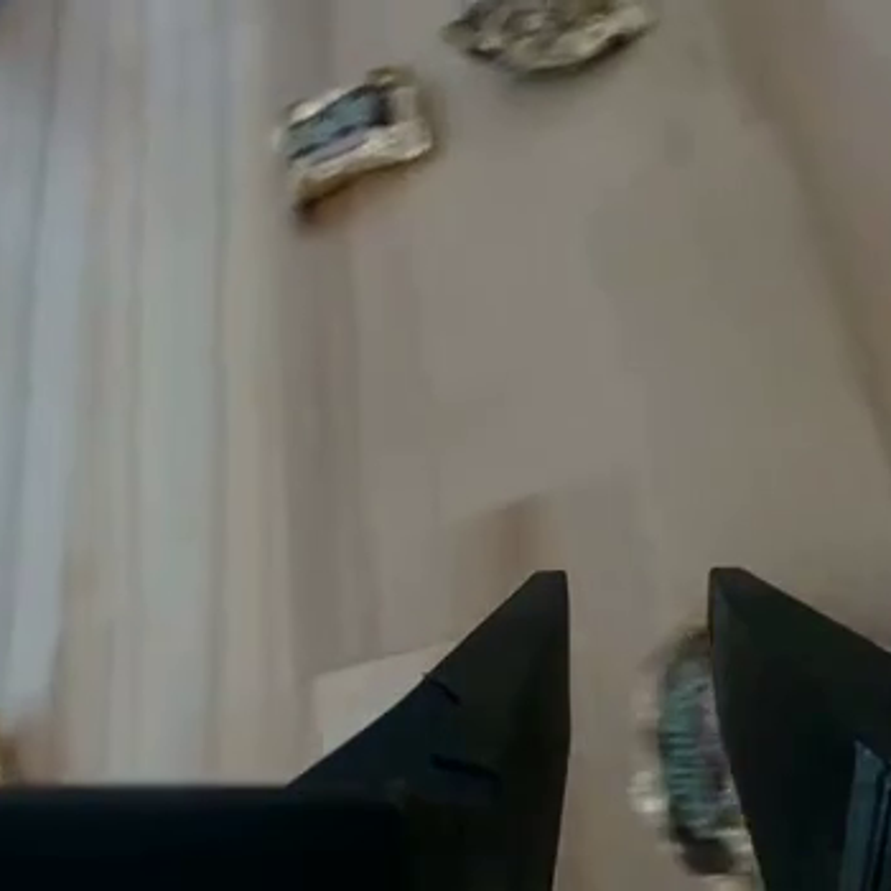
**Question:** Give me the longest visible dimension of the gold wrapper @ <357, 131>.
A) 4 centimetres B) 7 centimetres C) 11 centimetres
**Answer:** A

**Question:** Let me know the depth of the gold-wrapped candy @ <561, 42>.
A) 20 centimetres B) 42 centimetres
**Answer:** A

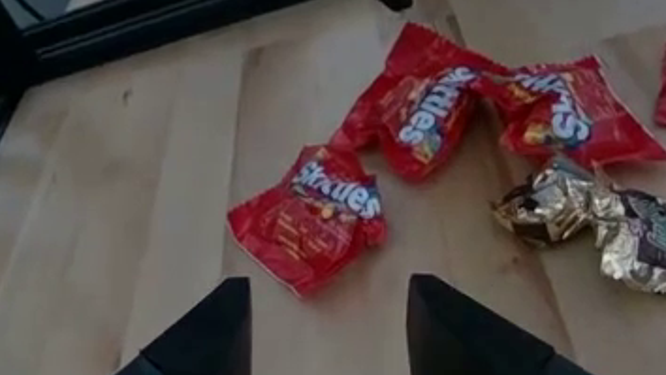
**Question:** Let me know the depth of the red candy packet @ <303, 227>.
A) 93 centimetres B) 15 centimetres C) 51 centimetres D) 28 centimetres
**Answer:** D

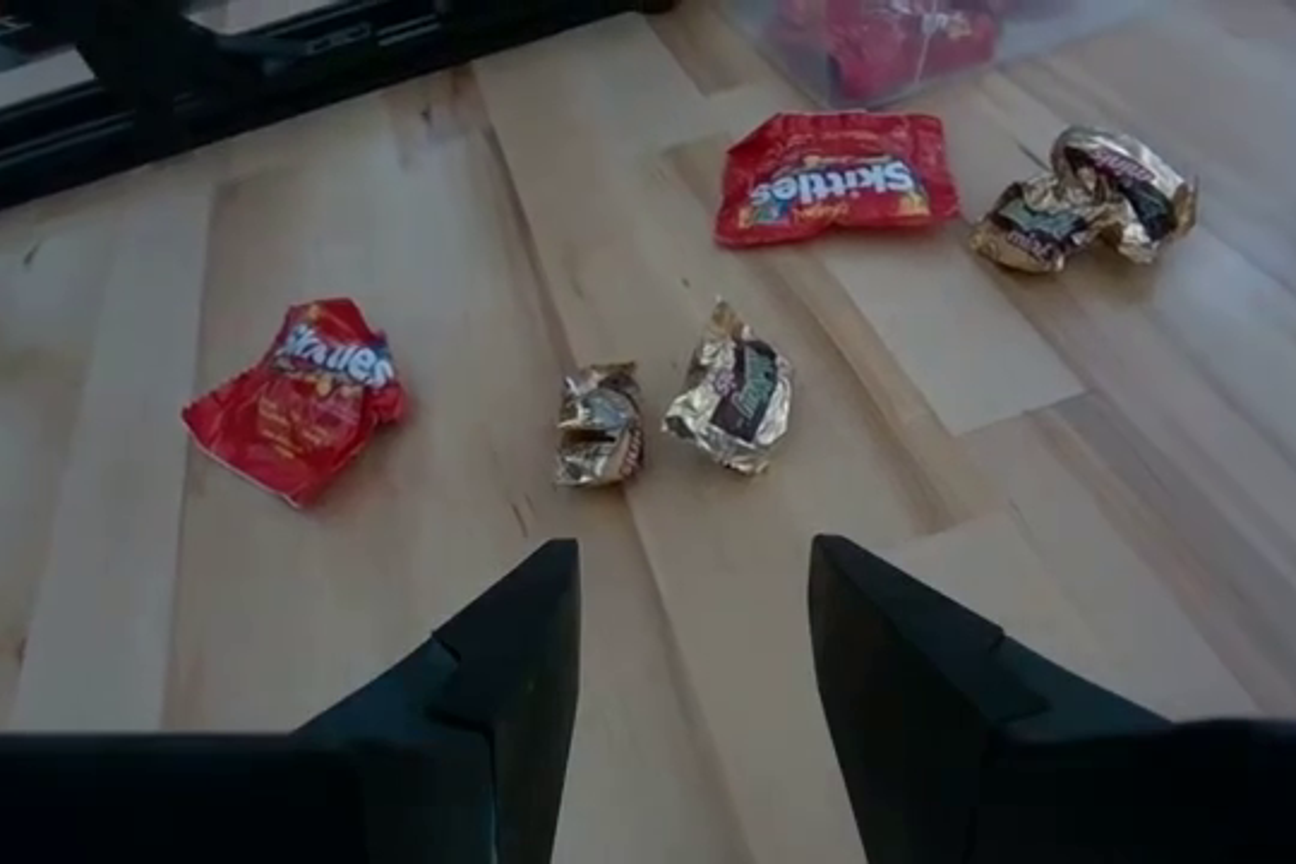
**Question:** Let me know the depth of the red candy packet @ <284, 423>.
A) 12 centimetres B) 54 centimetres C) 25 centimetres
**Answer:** C

